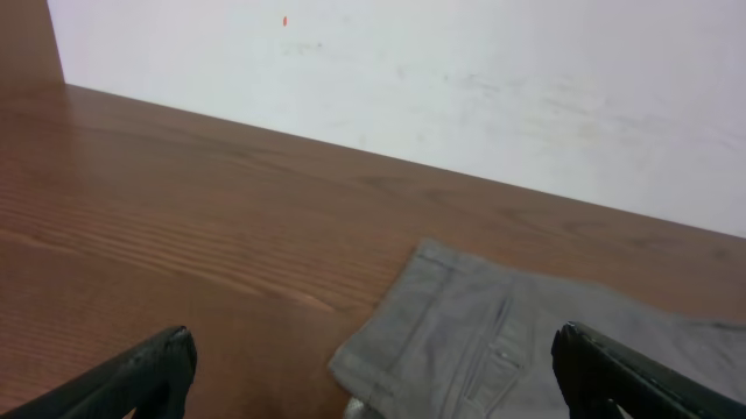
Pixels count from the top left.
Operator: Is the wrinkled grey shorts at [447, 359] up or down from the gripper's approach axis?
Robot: Down
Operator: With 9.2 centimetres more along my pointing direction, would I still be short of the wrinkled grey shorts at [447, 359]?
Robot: Yes
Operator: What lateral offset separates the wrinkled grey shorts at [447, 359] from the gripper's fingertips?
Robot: 5.8 centimetres to the right
